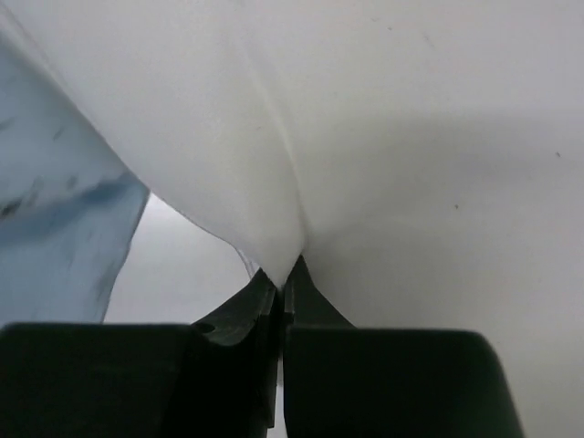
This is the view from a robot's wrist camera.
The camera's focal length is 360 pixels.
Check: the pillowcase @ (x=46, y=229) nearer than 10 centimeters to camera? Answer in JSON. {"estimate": false}
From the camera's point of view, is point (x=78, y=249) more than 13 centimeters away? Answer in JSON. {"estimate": true}
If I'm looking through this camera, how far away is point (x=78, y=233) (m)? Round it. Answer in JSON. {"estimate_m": 0.28}
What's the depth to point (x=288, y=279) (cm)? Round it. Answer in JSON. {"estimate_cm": 11}
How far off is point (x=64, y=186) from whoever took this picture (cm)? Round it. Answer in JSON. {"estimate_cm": 27}
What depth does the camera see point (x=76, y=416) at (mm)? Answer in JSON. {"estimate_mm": 29}
